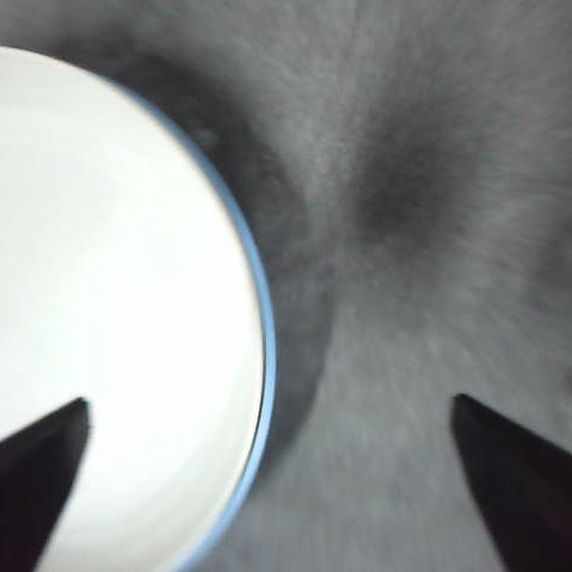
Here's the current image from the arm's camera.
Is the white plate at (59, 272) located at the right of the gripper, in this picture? no
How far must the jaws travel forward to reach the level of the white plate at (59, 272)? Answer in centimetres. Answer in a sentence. The white plate at (59, 272) lies ahead of the gripper tips, along the gripper axis, by 8.3 centimetres.
